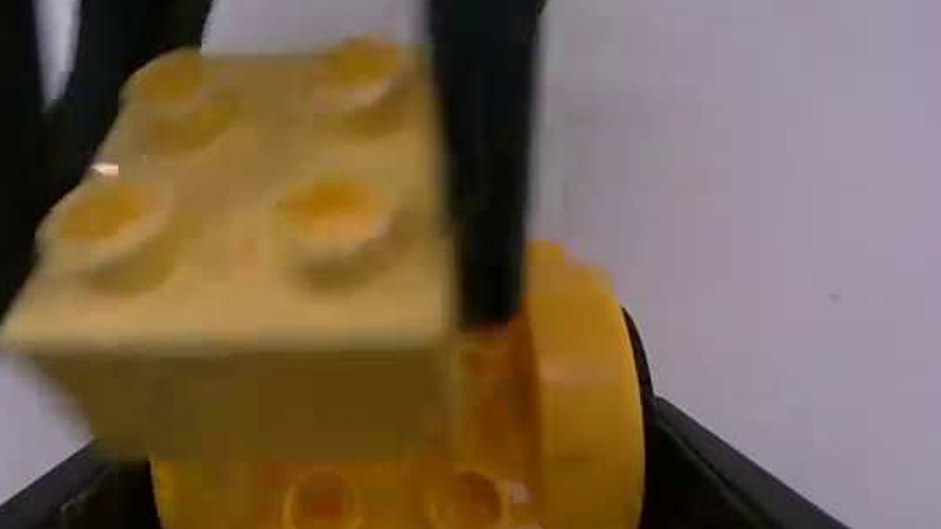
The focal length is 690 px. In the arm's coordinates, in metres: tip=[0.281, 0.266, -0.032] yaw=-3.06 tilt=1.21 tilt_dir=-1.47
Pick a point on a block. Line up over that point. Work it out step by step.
Block: pixel (240, 291)
Where the gripper would land: (403, 440)
Gap right in the picture ≈ -0.009 m
Gap up in the picture ≈ -0.012 m (measured parallel to the ground, though from here the point appears above the landing spot)
Picture right, in the arm's axes = (cos(yaw), sin(yaw)) = (cos(-3.06), sin(-3.06)) = (-0.997, -0.082)
Picture up, in the arm's axes = (-sin(yaw), cos(yaw)) = (0.082, -0.997)
Move = gap right × picture right + gap up × picture up = -0.009 × (-0.997, -0.082) + (-0.012) × (0.082, -0.997) = (0.008, 0.013) m
Target = tip + move = (0.281, 0.266) + (0.008, 0.013) = (0.289, 0.279) m
Distance to move = √(0.008² + 0.013²) = 0.015 m
Already lined up (within 0.02 m)? 0.015 < 0.02, so yes
